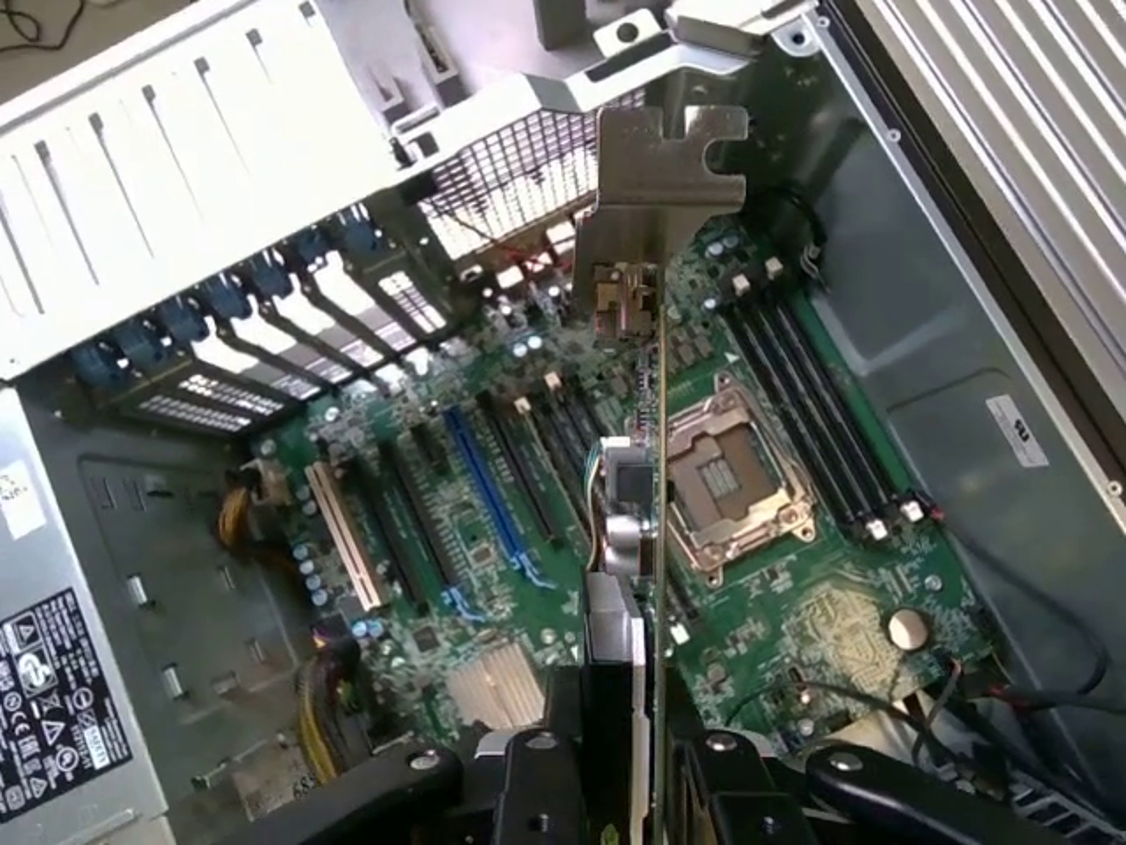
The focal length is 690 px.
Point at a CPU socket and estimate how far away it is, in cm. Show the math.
Position in the image: (741, 492)
Endpoints: (693, 406), (760, 546)
Apparent size = √((760 - 693)² + (546 - 406)²) = 155 px
Actual size ≈ 8.2 cm
Distance from the camera = focal length × actual size / apparent size = 690 × 8.2 / 155 = 36.5 cm
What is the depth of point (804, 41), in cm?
25.1
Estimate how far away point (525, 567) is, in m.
0.37
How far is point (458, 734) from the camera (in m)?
0.36
